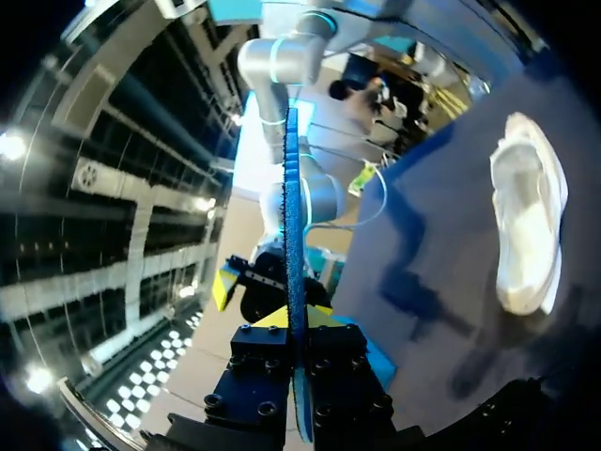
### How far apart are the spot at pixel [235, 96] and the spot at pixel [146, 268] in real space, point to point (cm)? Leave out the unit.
573

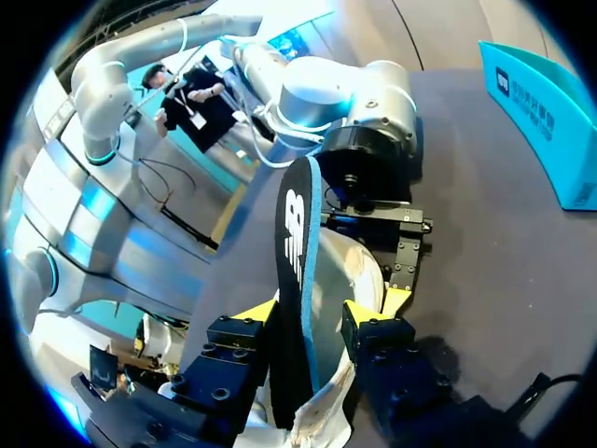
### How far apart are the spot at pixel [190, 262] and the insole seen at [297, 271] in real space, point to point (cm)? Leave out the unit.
71

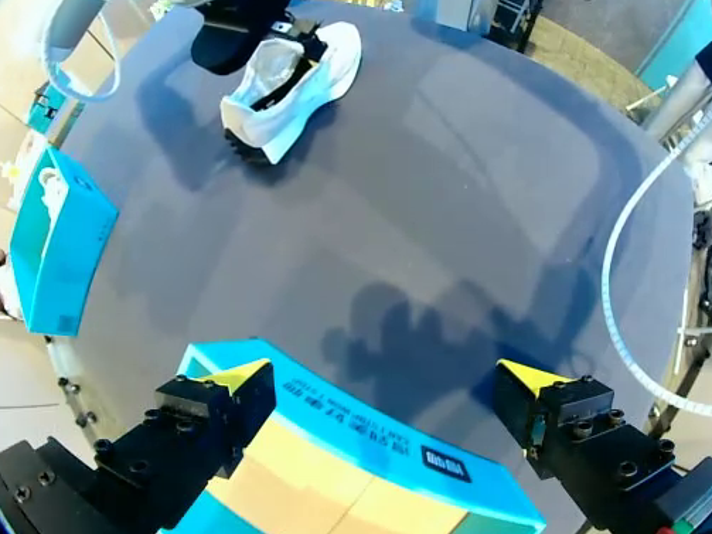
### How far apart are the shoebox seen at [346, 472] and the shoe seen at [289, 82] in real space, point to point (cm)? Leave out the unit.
54

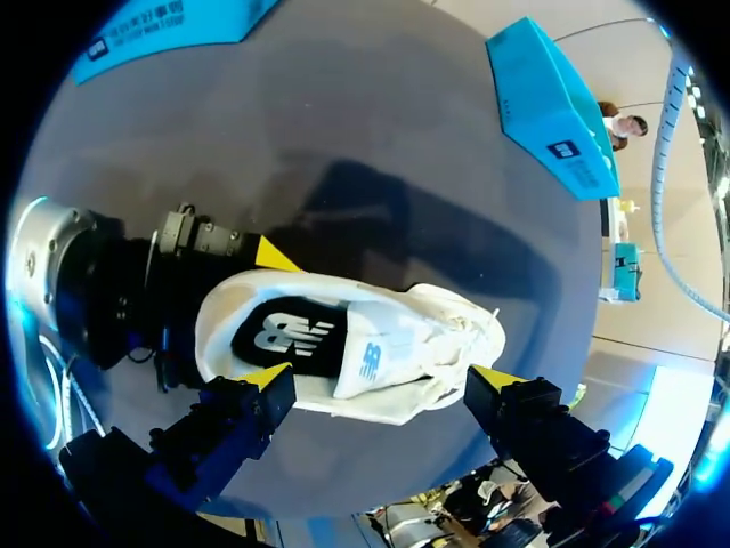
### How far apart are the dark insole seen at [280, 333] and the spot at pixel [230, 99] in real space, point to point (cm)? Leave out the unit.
23

